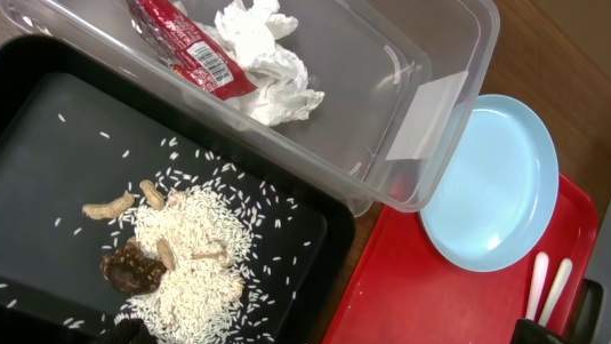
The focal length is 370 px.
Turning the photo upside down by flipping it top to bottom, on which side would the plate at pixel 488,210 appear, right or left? right
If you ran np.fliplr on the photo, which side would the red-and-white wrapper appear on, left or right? right
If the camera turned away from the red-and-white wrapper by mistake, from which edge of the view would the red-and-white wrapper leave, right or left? left
